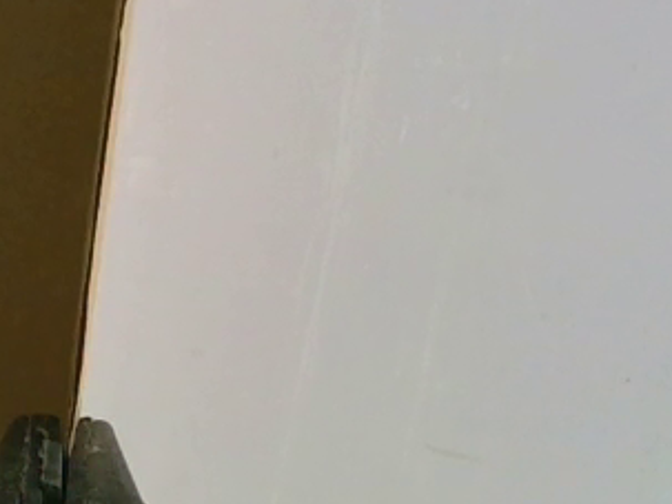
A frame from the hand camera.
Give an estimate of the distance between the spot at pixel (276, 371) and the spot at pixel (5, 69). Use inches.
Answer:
15.7 inches
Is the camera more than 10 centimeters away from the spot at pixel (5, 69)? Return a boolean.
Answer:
True
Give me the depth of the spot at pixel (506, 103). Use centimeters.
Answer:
58.0 centimeters
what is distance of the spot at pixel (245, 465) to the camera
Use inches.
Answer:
22.5 inches
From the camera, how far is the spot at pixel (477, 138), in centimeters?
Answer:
58.0 centimeters
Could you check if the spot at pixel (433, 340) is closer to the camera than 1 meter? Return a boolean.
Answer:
True
